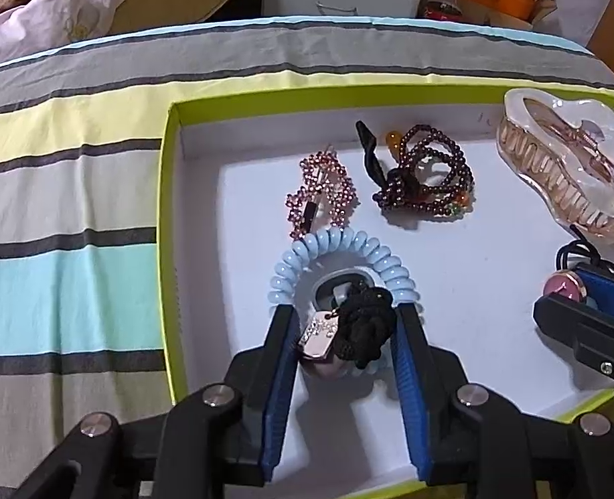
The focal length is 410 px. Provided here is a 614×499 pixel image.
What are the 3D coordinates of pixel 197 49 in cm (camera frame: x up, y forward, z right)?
(12.1, 22.7, -7.0)

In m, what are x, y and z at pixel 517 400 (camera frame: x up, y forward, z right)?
(-0.059, 0.134, 0.077)

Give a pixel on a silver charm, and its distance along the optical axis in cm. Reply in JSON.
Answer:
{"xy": [319, 335], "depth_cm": 12.5}

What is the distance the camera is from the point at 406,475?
0.368 ft

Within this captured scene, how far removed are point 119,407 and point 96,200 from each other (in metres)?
0.09

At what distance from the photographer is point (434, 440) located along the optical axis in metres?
0.07

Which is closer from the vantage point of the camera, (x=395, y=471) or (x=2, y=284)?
(x=395, y=471)

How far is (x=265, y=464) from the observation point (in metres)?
0.07

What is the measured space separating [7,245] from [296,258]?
0.431 feet

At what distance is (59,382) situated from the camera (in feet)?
0.41

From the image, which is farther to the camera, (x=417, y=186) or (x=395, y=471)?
(x=417, y=186)

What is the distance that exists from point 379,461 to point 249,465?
68 mm

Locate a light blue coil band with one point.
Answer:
(342, 248)

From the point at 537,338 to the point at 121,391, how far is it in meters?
0.16

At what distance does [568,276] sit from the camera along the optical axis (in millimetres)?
135

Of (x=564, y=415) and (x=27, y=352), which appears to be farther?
(x=27, y=352)

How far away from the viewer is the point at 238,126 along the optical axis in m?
0.17

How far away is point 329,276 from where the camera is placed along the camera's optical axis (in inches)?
5.89

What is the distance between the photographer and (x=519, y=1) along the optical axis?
2.870 feet
